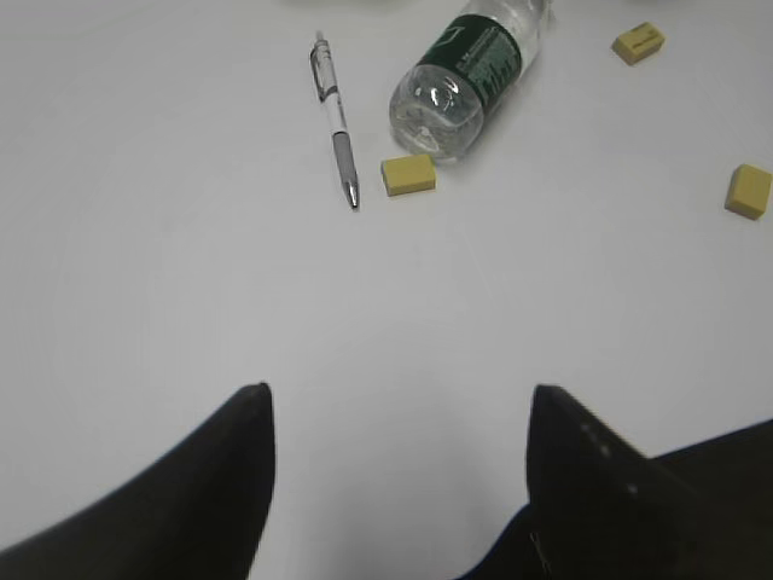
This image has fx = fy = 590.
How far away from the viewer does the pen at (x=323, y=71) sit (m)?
0.413
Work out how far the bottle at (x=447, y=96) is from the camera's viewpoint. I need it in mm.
358
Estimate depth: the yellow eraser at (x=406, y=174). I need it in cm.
37.7
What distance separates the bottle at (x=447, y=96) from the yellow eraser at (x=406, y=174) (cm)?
5.4
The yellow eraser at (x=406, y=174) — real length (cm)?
3.3
